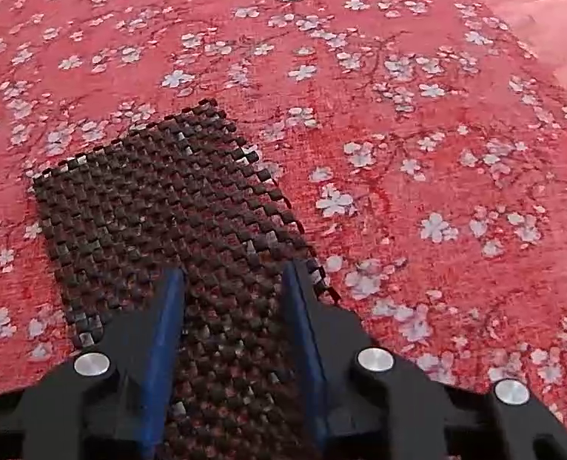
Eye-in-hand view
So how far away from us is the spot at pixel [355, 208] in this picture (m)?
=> roughly 0.145 m
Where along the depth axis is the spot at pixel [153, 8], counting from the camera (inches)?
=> roughly 8.4 in
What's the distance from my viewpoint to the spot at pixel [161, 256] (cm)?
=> roughly 13.7 cm
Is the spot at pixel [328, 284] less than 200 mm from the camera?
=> yes
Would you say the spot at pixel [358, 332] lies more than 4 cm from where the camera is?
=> yes
